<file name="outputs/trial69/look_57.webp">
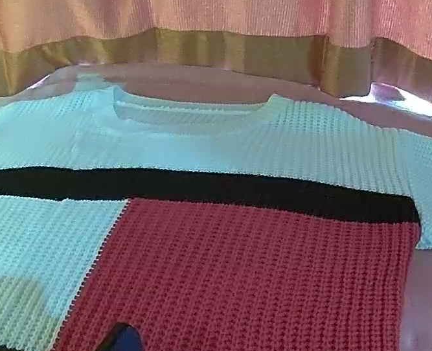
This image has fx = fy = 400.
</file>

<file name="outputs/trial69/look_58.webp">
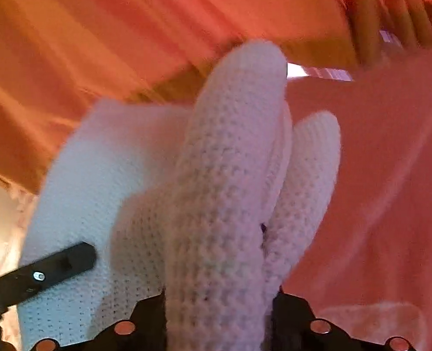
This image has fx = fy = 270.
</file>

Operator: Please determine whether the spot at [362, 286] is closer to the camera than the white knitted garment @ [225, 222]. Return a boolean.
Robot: false
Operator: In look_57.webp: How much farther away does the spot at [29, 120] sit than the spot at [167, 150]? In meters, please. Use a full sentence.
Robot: Relative to the spot at [167, 150], the spot at [29, 120] is further back by 0.066 m.
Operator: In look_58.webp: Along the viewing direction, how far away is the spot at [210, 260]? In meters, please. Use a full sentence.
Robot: Along the camera's viewing axis, the spot at [210, 260] is 0.076 m out.
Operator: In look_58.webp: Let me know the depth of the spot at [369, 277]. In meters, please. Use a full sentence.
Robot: The depth of the spot at [369, 277] is 0.209 m.
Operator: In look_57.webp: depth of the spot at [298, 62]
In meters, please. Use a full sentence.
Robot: From the look of it, the spot at [298, 62] is 0.523 m from the camera.
